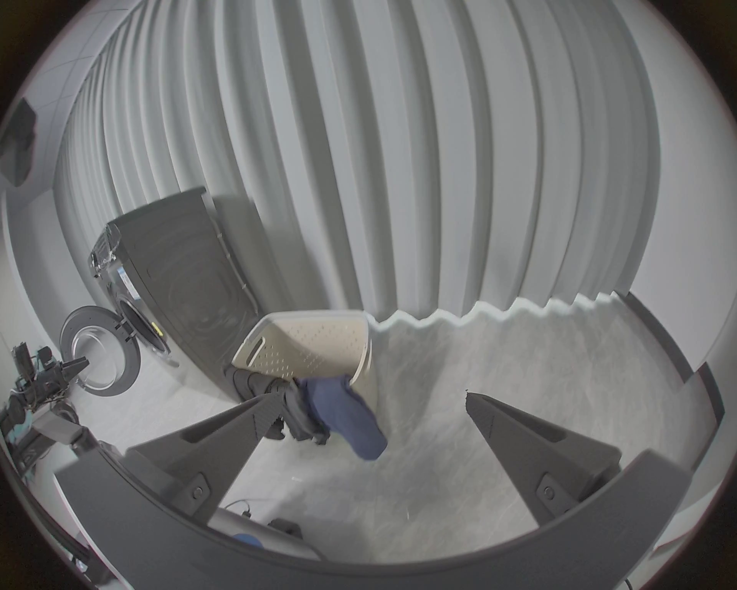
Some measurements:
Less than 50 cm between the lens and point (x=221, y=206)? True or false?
False.

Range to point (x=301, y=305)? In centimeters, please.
Depth: 101.3 cm.

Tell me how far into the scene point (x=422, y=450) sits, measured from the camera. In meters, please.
Its depth is about 0.517 m.

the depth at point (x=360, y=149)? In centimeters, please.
59.1 cm, roughly.

